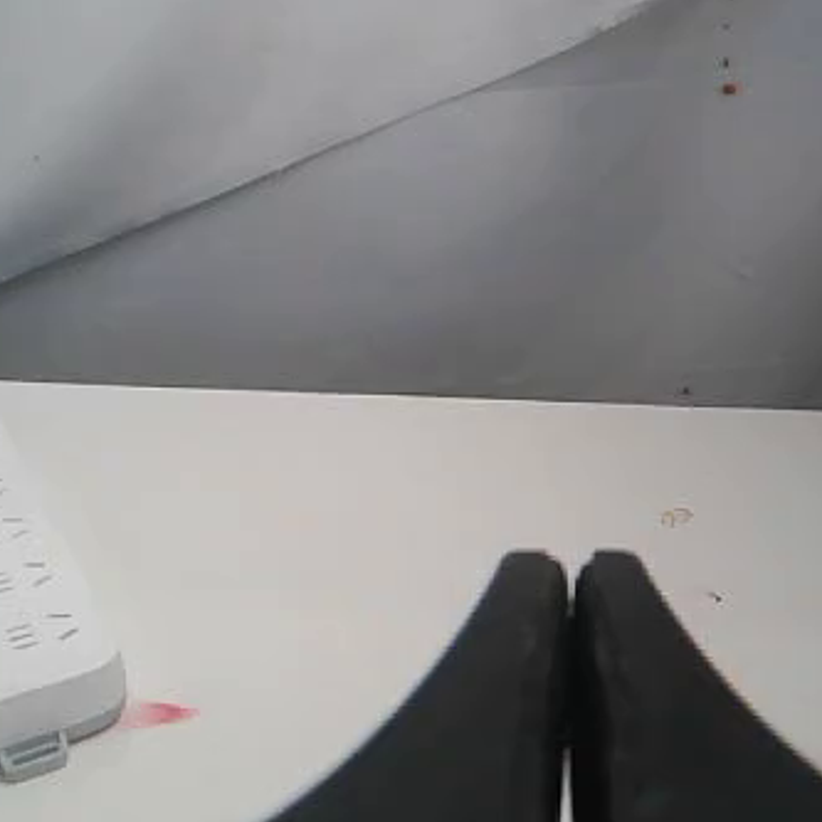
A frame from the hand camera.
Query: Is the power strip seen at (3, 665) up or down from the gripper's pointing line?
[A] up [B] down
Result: [B] down
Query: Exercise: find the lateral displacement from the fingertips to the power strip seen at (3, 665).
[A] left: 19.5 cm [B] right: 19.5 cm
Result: [A] left: 19.5 cm
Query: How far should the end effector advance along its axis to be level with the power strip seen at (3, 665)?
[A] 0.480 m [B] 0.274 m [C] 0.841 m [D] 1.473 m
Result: [B] 0.274 m
